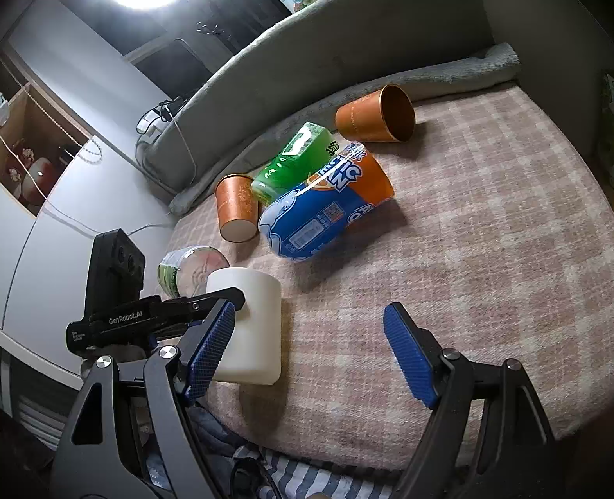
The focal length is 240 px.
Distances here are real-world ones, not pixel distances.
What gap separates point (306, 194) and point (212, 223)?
1.022ft

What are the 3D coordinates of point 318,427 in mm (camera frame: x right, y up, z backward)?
(9, -141, -153)

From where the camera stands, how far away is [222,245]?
0.38 meters

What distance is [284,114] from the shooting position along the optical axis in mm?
385

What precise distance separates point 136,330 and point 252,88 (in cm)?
39.8

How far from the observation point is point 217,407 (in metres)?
0.22

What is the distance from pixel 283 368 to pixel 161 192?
0.68m

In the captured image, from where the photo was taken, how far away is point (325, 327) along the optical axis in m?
0.20

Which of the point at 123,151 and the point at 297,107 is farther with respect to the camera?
the point at 123,151

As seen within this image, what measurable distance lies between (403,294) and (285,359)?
0.388 ft

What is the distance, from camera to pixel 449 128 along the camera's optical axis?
0.714 ft

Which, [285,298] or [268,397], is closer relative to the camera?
[268,397]

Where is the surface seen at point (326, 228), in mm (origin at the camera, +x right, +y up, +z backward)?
(17, 18, -212)

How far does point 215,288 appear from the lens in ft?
0.63

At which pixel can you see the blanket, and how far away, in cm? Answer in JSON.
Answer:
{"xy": [481, 237], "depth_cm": 15.1}

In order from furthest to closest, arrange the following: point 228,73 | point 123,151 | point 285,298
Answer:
point 123,151
point 228,73
point 285,298

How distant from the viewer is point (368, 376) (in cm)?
15.6

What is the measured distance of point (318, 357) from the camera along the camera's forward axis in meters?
0.19
